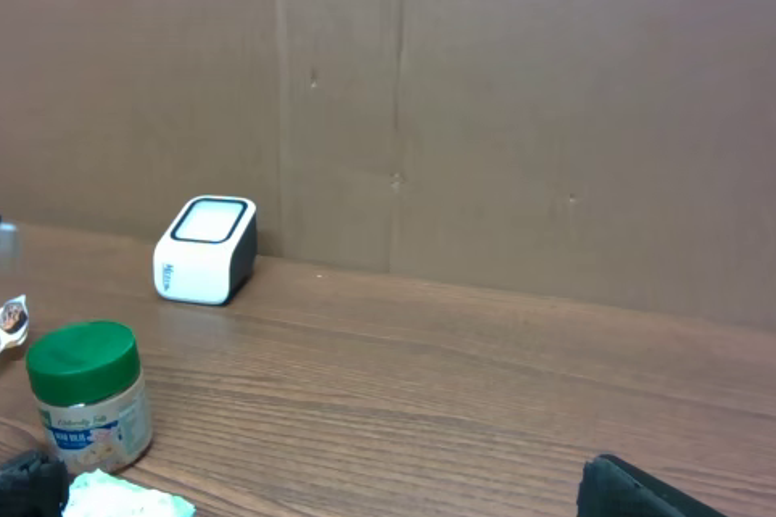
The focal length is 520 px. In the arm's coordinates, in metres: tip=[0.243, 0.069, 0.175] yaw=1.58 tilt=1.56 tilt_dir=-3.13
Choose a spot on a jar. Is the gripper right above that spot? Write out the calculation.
Jar: pixel (82, 359)
Where the gripper would land: below the image
Error right in the image ≈ -0.155 m
Error up in the image ≈ 0.197 m
Image right, in the arm's axes = (cos(yaw), sin(yaw)) = (cos(1.58), sin(1.58)) = (-0.009, 1.000)
Image up, in the arm's axes = (-sin(yaw), cos(yaw)) = (-1.000, -0.009)
Move = error right × image right + error up × image up = -0.155 × (-0.009, 1.000) + 0.197 × (-1.000, -0.009) = (-0.196, -0.157) m
New position = tip + move = (0.243, 0.069) + (-0.196, -0.157) = (0.047, -0.088) m
Distance to move = √((-0.196)² + (-0.157)²) = 0.251 m
Lined up (within 0.02 m)? 0.251 ≥ 0.02, so no
